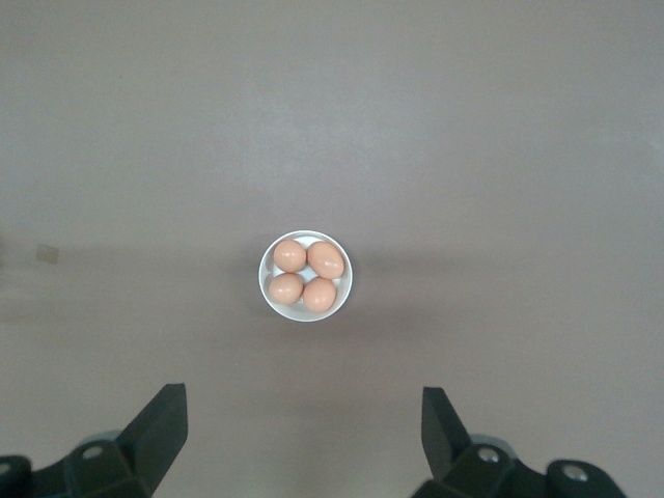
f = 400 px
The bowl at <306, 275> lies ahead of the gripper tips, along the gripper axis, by 0.382 m.
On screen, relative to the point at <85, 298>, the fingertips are lower.
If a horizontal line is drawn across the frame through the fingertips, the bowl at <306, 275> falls above it.
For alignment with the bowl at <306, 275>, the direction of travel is left.
